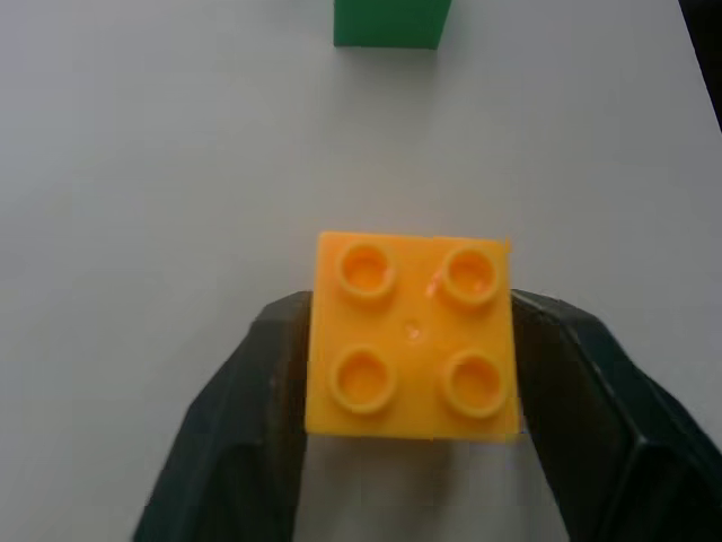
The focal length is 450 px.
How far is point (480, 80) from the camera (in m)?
0.12
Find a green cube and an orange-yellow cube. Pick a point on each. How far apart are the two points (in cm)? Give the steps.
Green cube: at (364, 23), depth ~ 12.5 cm
Orange-yellow cube: at (412, 352), depth ~ 7.6 cm
Gap in the image plane ~ 8.5 cm
Depth gap = 12.5 - 7.6 = 4.9 cm
Total distance = sqrt(gap in the image plane**2 + depth gap**2) = sqrt(8.5**2 + 4.9**2) = 9.8 cm
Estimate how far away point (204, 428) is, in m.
0.06
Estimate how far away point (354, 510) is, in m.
0.09
